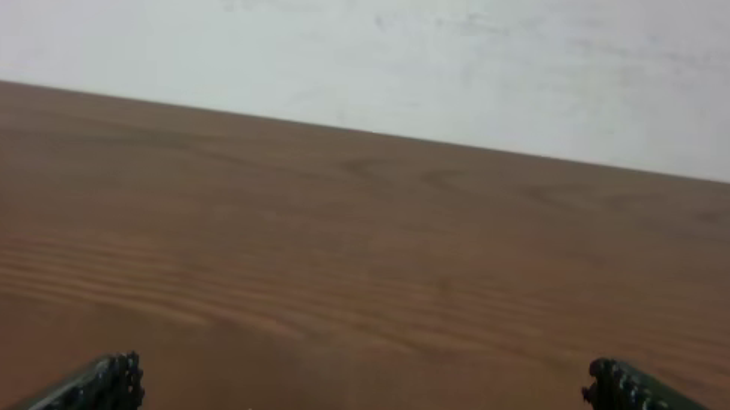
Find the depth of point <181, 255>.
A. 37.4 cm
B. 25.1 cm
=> A
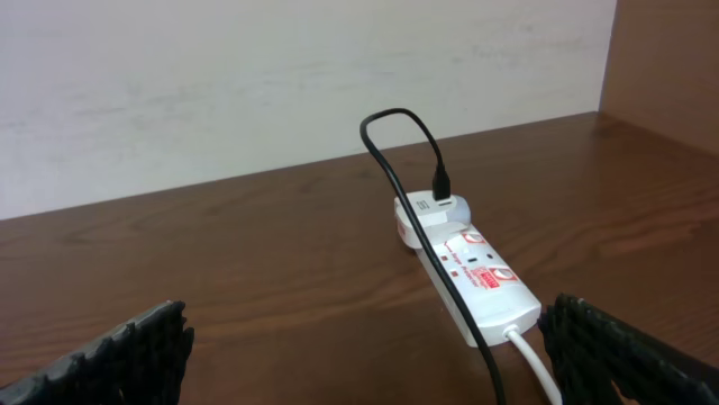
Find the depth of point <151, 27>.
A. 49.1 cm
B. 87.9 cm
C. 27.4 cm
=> A
